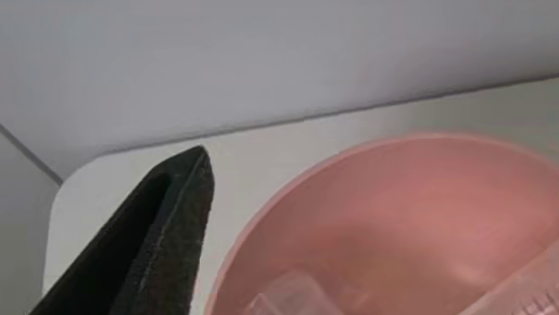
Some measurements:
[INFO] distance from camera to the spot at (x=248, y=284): 24.6 centimeters
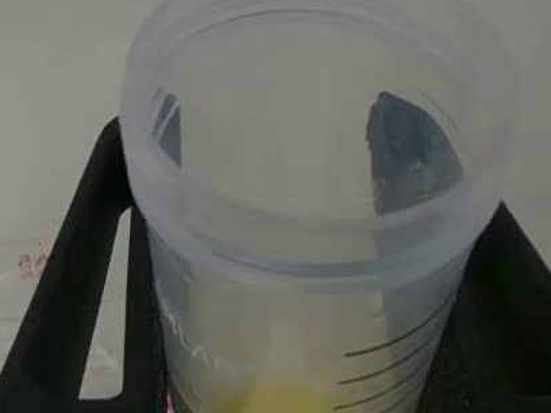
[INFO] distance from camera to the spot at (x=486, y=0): 33.6 centimeters
